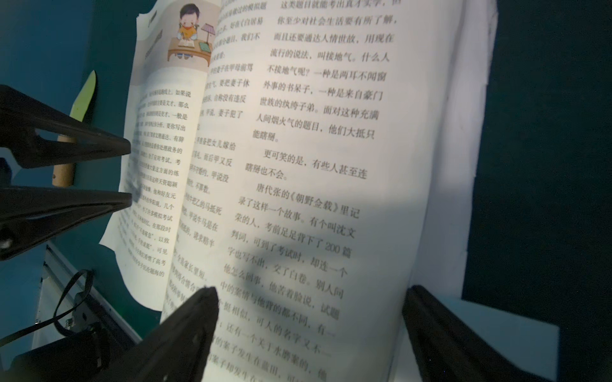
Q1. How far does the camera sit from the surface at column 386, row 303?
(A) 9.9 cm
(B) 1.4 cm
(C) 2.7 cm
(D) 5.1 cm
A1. (A) 9.9 cm

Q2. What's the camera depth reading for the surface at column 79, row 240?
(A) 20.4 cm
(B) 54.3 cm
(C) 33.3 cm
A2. (C) 33.3 cm

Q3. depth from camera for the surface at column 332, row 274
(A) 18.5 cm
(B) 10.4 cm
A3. (B) 10.4 cm

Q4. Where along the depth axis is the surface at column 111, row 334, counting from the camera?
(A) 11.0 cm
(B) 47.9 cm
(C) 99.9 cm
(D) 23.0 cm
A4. (D) 23.0 cm

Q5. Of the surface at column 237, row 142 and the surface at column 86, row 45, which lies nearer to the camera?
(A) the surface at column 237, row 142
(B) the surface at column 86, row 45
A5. (A) the surface at column 237, row 142

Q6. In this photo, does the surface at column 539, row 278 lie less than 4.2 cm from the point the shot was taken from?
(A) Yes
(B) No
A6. (B) No

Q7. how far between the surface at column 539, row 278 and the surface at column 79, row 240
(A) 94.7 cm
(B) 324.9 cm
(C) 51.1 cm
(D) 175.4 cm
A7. (C) 51.1 cm

